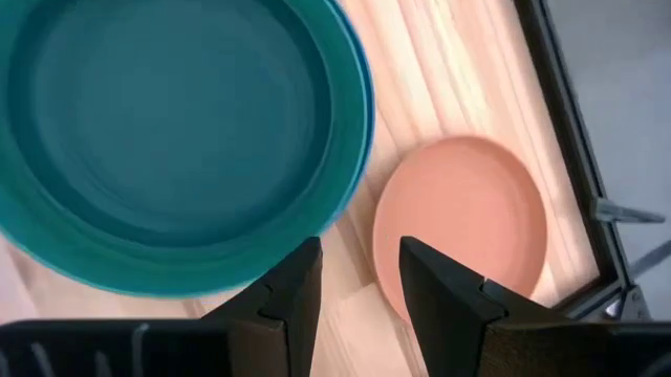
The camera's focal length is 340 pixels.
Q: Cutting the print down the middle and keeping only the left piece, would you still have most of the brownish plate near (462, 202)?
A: no
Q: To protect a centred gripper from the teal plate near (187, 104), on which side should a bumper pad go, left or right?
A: left
